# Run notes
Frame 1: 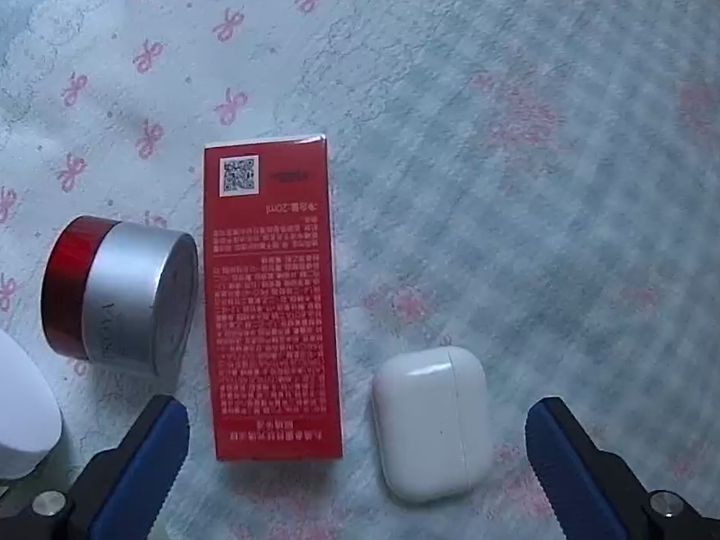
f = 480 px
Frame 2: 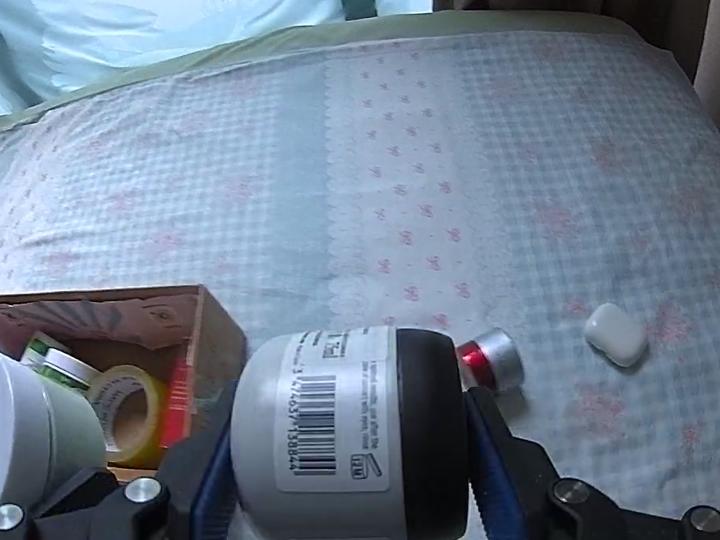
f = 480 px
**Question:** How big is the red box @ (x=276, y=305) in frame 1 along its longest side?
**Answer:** 10.4 cm

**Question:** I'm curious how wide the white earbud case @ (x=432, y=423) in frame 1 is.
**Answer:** 4.5 cm

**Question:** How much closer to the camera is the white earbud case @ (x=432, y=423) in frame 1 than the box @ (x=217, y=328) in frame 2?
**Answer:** 22.0 cm

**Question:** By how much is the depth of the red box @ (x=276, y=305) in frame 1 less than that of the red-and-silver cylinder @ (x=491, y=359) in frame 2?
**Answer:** 21.2 cm

